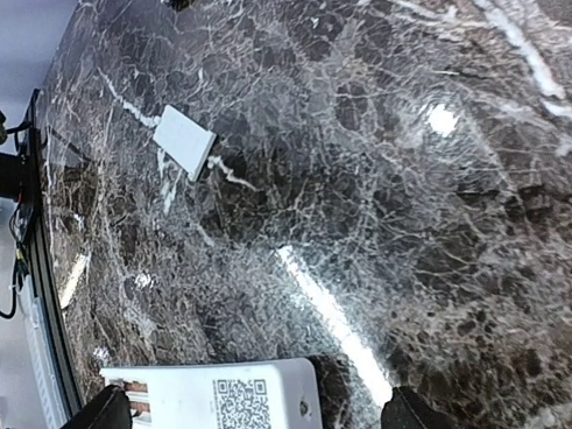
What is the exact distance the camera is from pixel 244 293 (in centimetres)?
16.7

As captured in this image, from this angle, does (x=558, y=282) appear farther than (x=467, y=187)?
No

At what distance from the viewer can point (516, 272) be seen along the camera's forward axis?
3.86 inches

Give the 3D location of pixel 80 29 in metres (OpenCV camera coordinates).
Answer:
(-0.265, -0.242, 0.435)

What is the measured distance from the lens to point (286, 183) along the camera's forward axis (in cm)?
15.9

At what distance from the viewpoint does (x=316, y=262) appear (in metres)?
0.145

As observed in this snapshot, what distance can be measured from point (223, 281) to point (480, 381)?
11.6 cm

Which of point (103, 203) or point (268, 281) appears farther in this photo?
point (103, 203)

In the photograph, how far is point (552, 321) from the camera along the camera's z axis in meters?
0.089

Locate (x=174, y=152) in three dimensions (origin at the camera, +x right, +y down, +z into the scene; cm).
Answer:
(-6.3, -3.5, 21.6)

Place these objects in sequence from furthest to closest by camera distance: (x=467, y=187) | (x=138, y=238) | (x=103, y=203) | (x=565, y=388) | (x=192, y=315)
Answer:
(x=103, y=203), (x=138, y=238), (x=192, y=315), (x=467, y=187), (x=565, y=388)

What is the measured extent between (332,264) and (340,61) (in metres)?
0.078

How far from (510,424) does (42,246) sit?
0.455 metres

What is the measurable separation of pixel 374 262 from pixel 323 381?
47 millimetres

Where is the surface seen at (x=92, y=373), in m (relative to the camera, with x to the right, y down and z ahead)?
(-0.146, 0.123, 0.265)

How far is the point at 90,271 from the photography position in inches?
11.19

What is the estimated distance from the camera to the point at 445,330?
10.9 centimetres

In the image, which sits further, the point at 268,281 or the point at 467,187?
the point at 268,281

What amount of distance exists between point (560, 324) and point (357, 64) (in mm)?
113

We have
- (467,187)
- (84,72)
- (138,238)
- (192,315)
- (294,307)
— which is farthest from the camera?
(84,72)

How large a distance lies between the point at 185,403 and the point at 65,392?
23.8cm

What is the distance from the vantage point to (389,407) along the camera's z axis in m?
0.095

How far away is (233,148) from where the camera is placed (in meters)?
0.184
